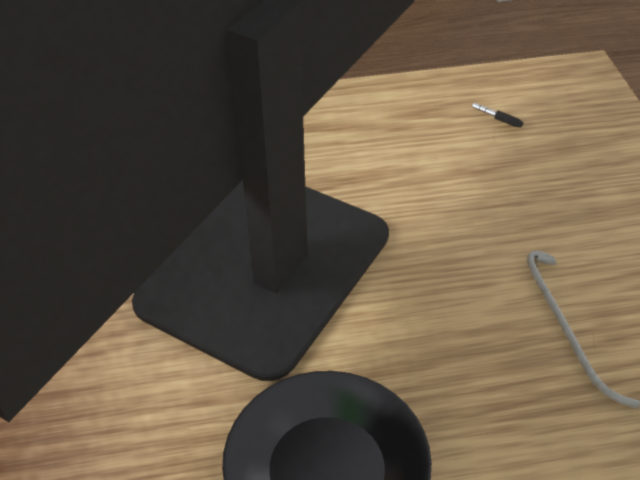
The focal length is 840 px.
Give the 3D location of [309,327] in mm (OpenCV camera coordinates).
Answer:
(-9, 77, 742)

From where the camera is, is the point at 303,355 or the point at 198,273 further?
the point at 198,273

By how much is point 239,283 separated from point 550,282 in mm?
290

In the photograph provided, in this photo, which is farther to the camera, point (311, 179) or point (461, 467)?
point (311, 179)

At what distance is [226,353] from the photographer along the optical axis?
2.374 feet

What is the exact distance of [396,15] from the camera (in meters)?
0.84

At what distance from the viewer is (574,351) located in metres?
0.73

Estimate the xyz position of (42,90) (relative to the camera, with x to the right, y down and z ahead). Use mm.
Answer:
(-148, -80, 449)

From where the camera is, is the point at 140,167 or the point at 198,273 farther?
the point at 198,273

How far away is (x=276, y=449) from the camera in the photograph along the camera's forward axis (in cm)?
66.7

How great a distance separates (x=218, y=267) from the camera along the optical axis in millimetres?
791

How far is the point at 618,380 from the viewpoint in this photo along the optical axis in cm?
71.3

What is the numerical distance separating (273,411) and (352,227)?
0.722 ft

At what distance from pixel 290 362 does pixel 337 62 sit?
0.891 feet

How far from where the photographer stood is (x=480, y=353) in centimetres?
73.3

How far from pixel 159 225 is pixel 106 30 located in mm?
166

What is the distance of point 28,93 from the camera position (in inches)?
17.36
